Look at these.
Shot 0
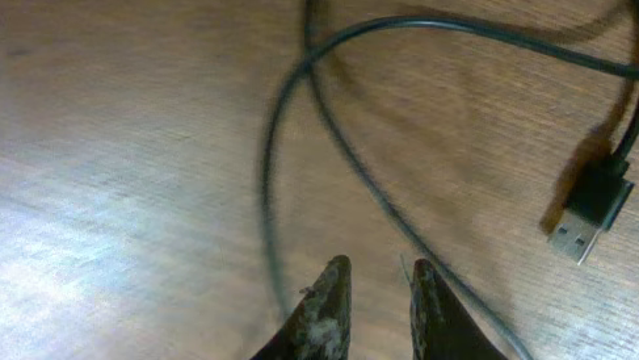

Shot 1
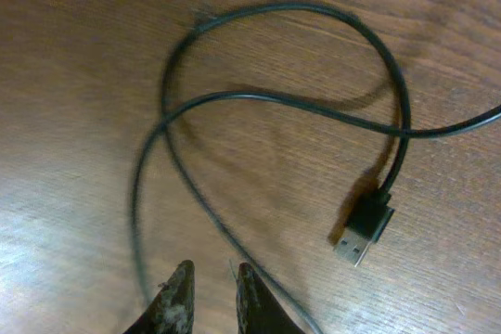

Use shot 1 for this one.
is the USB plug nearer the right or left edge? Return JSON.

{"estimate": "right"}

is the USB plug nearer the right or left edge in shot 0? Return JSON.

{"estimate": "right"}

